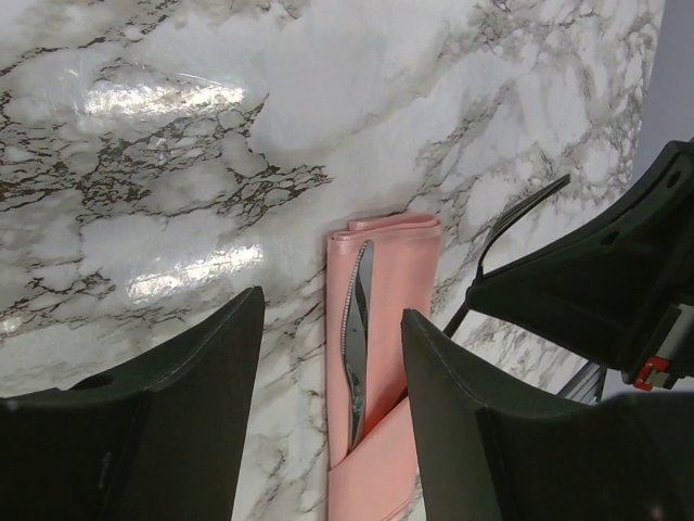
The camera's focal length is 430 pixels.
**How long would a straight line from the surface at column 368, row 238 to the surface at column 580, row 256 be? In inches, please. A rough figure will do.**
~4 in

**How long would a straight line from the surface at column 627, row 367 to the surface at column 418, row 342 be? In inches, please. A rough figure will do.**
~6 in

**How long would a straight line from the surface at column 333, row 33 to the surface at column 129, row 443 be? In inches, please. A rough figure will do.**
~8 in

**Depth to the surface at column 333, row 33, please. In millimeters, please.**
217 mm, roughly.

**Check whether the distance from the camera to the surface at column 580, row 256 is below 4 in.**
no

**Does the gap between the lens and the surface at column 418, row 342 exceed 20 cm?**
no

